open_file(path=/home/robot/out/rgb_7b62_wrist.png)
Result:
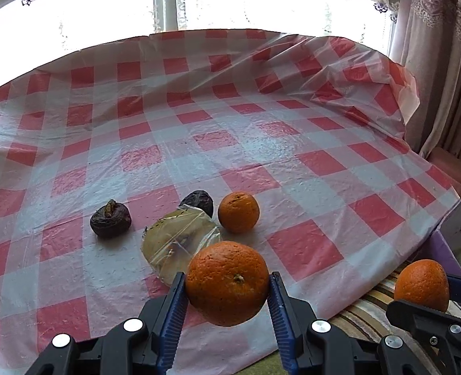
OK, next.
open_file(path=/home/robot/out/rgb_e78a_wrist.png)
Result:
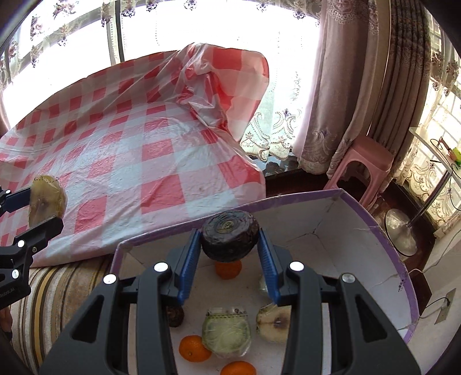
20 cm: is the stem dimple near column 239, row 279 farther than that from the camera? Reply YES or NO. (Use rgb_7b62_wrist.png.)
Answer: NO
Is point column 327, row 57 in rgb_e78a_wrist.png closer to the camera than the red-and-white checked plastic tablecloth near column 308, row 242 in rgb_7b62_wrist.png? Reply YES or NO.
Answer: NO
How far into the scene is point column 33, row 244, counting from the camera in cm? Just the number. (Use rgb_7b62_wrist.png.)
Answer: 20.6
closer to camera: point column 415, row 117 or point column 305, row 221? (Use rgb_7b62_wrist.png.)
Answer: point column 305, row 221
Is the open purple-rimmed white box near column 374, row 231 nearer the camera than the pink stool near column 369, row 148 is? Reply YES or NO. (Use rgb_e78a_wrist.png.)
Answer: YES
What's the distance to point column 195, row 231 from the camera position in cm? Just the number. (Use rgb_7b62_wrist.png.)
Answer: 18.5
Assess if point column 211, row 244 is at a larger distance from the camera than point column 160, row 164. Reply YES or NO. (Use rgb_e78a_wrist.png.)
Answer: NO
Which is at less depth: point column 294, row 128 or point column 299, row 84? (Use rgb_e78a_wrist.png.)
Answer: point column 299, row 84
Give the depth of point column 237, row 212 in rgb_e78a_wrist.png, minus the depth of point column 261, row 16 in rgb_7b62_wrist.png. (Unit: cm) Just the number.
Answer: -51.1
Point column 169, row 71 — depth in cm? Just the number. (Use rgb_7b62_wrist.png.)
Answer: 52.6
